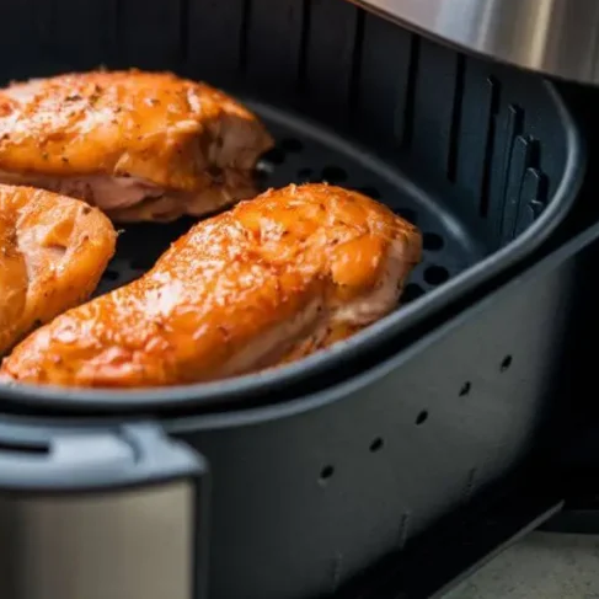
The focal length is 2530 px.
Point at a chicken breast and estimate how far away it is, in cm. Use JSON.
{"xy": [233, 294], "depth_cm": 78.1}
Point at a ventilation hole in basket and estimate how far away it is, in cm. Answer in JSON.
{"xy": [9, 447], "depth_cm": 64.1}
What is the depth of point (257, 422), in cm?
67.2
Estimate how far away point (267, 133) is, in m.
0.896
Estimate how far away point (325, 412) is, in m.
0.681
